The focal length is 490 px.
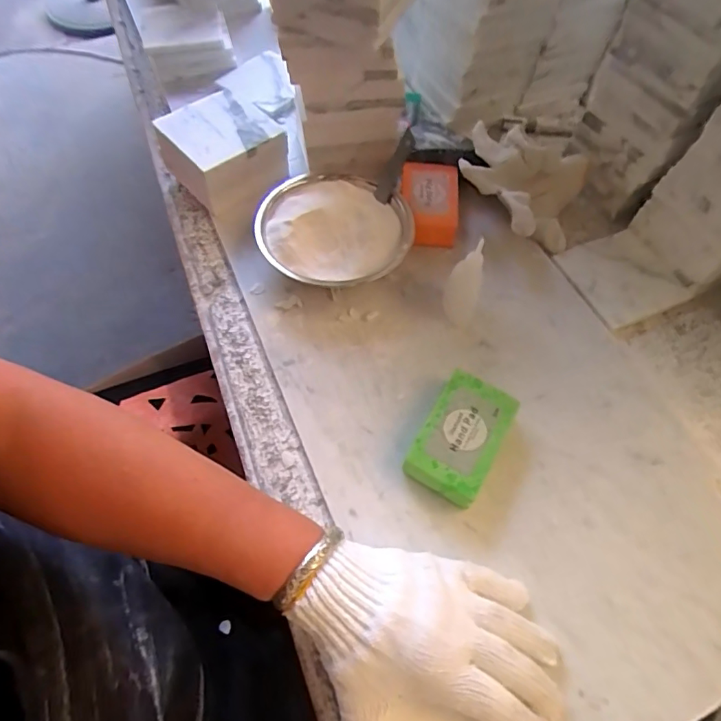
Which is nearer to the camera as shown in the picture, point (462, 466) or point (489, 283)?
point (462, 466)

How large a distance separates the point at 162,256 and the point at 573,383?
1.570m

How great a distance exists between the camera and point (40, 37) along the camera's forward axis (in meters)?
2.026

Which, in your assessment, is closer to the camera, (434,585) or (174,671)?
(434,585)

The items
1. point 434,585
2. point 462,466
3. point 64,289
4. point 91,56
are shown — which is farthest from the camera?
point 91,56

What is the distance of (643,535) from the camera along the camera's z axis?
1.223ft

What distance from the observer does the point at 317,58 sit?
1.419ft

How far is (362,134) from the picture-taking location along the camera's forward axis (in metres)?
0.506

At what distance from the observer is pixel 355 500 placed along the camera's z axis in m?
0.390

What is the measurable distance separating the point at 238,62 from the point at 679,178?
0.554 m

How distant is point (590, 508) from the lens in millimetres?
383

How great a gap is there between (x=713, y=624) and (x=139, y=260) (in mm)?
1772

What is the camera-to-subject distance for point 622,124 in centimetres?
49.1

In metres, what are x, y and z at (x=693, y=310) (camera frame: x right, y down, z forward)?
(0.338, -0.051, 0.490)

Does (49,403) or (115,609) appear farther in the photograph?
(115,609)

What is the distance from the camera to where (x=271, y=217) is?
489mm

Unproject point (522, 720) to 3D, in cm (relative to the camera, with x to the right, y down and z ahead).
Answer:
(9.6, 21.1, 29.2)

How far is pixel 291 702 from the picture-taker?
525mm

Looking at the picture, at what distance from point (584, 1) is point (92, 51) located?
2.145m

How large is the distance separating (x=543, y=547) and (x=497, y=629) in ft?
0.249

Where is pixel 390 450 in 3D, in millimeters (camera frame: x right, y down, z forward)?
(25, 74, 408)

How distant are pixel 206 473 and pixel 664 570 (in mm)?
334

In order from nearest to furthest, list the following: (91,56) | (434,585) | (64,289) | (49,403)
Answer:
(49,403) → (434,585) → (64,289) → (91,56)
